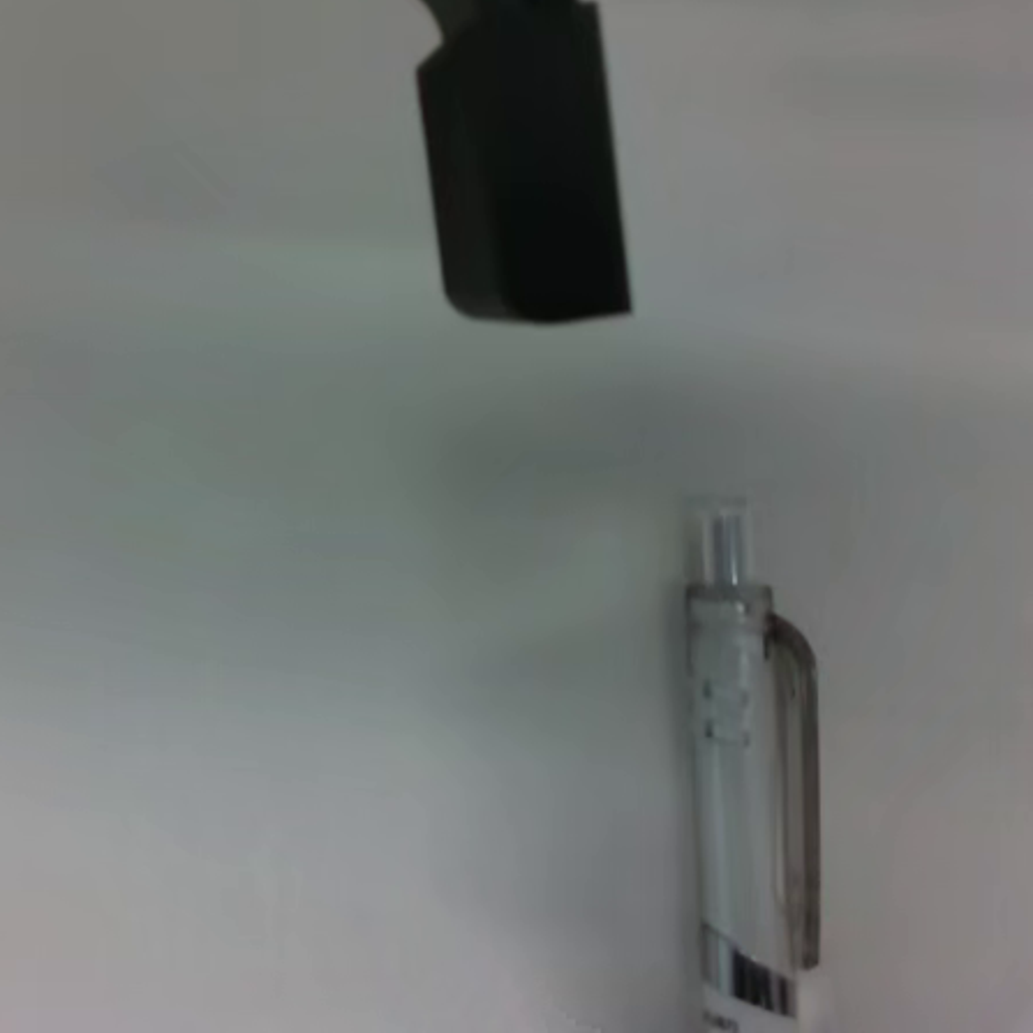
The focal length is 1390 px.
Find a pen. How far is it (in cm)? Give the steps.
Location: (754, 803)
Opposite edges: (692, 770), (819, 764)
Size in pixels = sqrt((819 - 692)^2 + (770 - 764)^2) = 127 px
Actual size: about 1.6 cm
Distance = focal length * actual size / size in pixels = 1390 * 1.6 / 127 = 17.5 cm
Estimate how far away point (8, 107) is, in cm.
18.7
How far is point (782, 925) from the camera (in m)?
0.181
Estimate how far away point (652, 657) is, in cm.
18.2
